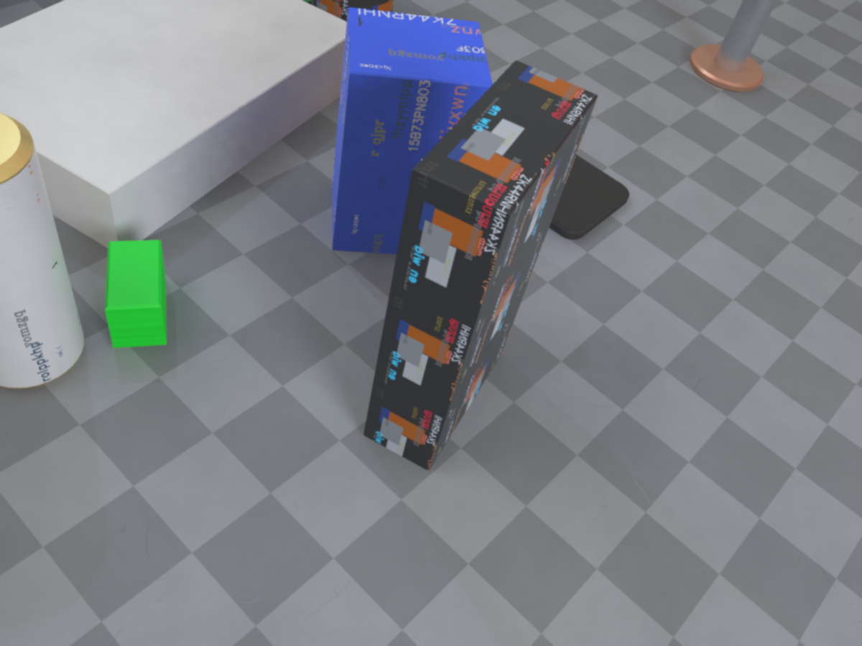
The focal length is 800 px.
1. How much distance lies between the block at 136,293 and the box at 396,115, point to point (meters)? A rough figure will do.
0.16
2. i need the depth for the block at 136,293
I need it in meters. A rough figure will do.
0.41
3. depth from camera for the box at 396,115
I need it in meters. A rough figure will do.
0.42
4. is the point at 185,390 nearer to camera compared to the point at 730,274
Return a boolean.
True
